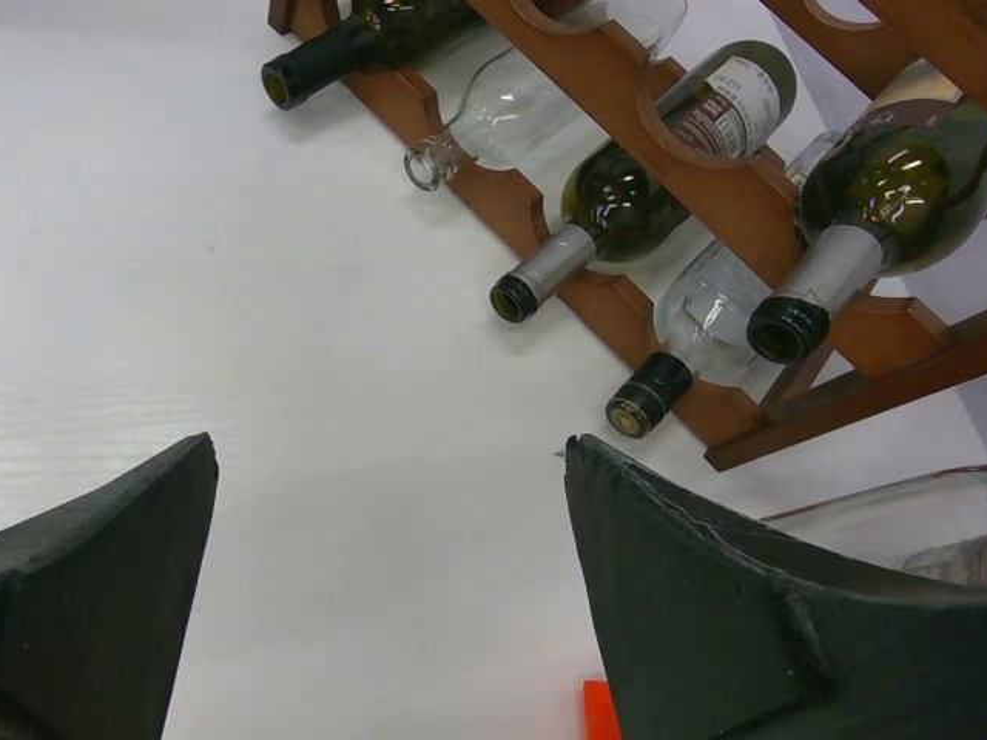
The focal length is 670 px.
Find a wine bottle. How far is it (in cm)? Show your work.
Pixel: (705, 307)
Endpoints: (654, 327), (739, 381)
Span in pixels = √((739 − 654)² + (381 − 327)²) = 101 px
True span ≈ 6.0 cm
Distance = focal length × true span ÷ span in pixels = 670 × 6.0 ÷ 101 = 39.8 cm
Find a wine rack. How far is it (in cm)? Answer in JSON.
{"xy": [915, 355], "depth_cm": 30.2}
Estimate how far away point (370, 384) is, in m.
0.374
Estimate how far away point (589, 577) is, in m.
0.130
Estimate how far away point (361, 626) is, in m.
0.320
